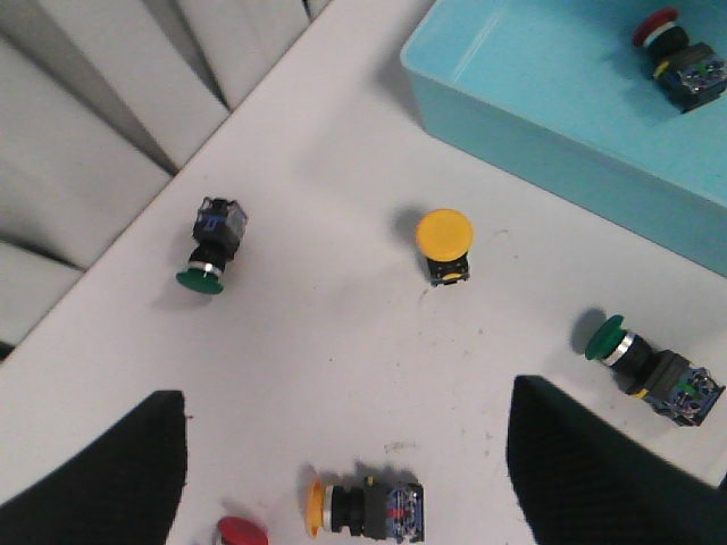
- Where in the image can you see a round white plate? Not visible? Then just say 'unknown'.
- unknown
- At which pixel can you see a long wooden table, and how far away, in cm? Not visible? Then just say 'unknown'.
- unknown
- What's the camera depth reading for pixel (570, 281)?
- 42.7 cm
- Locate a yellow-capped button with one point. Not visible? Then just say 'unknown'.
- (444, 243)
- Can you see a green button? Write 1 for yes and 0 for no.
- 1
